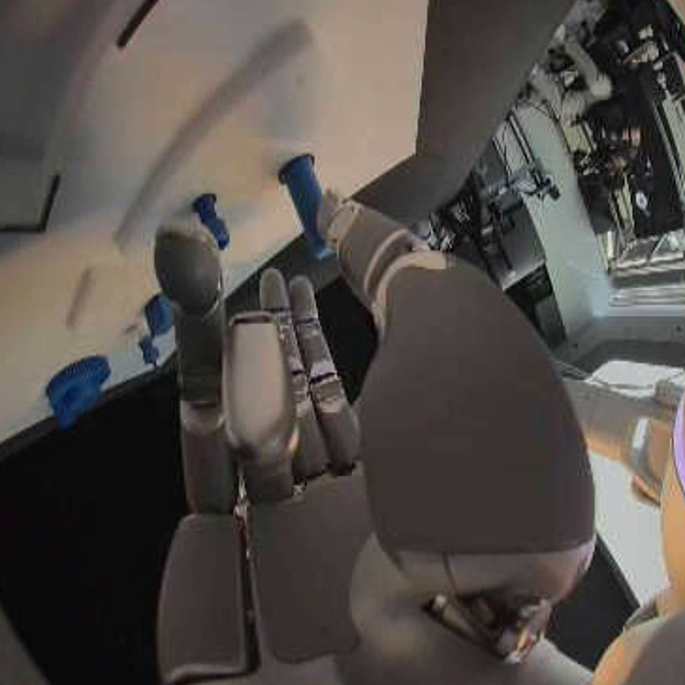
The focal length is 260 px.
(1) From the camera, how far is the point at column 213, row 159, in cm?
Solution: It's roughly 8.5 cm from the lens.
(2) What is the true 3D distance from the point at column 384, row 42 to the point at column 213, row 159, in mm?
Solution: The distance is about 81 mm.
